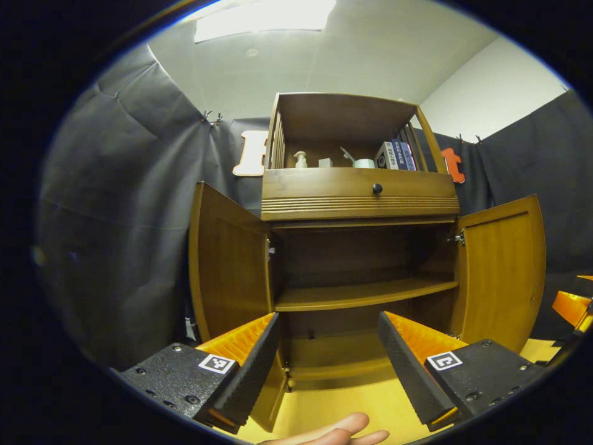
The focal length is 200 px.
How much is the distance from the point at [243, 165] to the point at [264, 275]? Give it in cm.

around 68.2 centimeters

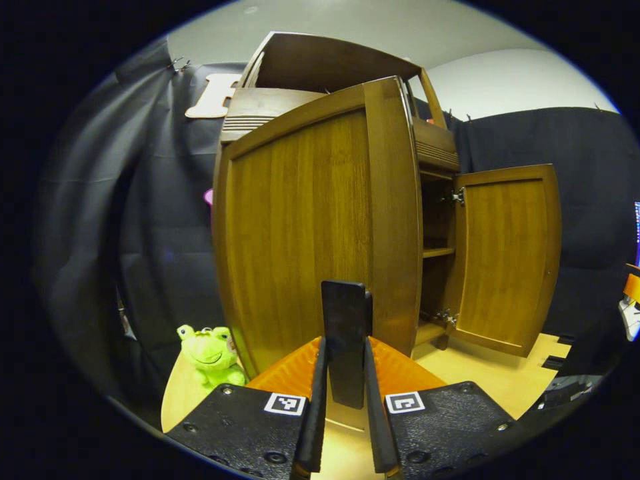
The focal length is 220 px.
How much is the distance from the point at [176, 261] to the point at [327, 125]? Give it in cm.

around 67.0 centimeters

